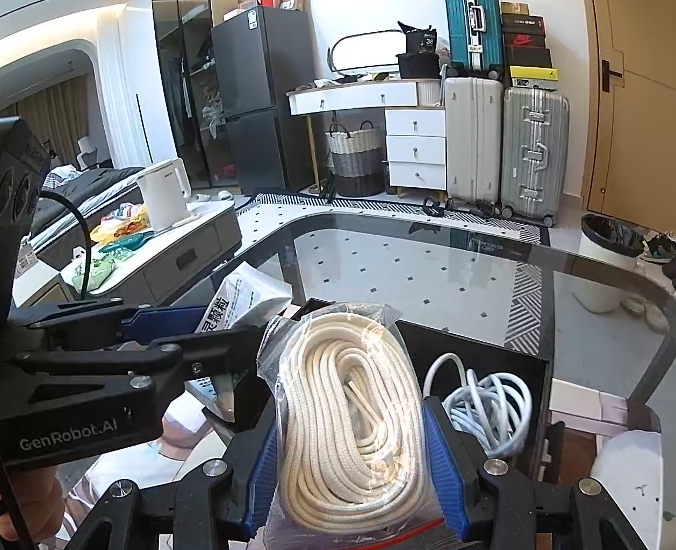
1. Tell me how far into the scene pixel (264, 86) sits, measured from the camera. (Unit: m) Number only.
1.9
2. Measure how much further back pixel (172, 142) is relative to pixel (429, 84). (Unit: m) Number only.
1.2
3. Determine the distance from pixel (123, 197) to pixel (401, 90). (Unit: m) Number only.
1.6
4. Let me know the depth of pixel (401, 90). (Unit: m) Number only.
1.6
5. Pick the nearer of pixel (599, 333) and pixel (123, 197).
pixel (599, 333)
